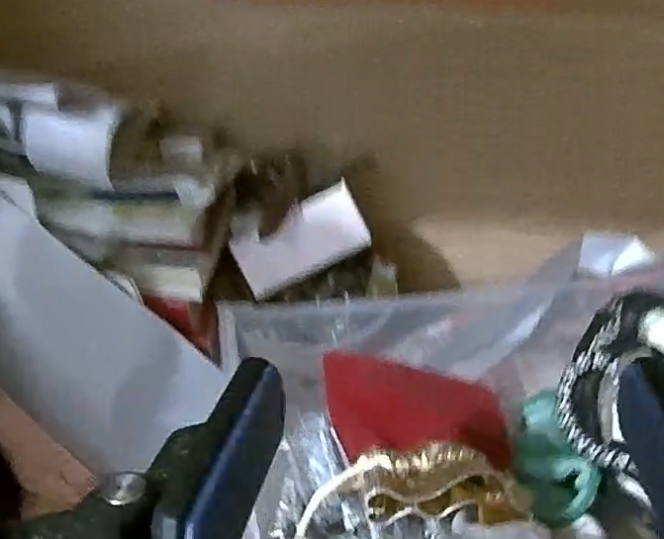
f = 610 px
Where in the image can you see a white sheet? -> (55, 306)
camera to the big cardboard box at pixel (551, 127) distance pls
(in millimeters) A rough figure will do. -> 364
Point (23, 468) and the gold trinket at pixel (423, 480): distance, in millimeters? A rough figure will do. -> 189
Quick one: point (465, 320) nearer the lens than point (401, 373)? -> No.
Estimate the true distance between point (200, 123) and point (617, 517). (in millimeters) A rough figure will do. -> 308
